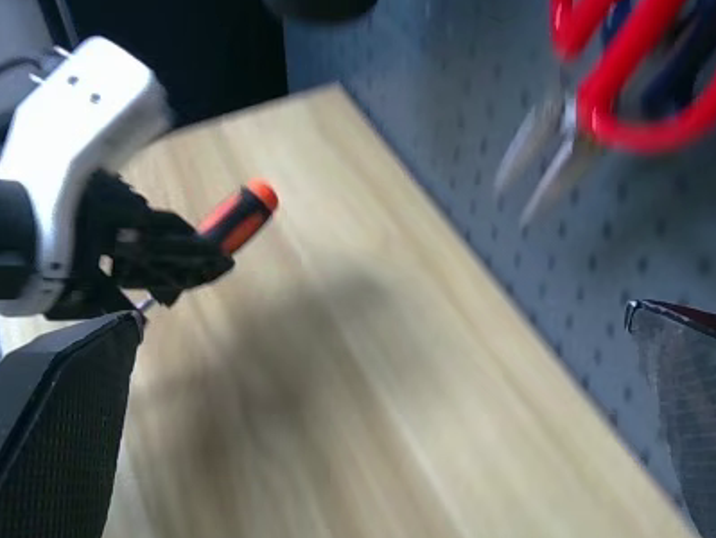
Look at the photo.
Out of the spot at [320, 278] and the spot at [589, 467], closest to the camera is the spot at [589, 467].
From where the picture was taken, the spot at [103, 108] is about 28.6 cm away.
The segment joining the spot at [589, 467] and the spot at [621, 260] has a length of 11.1 cm.
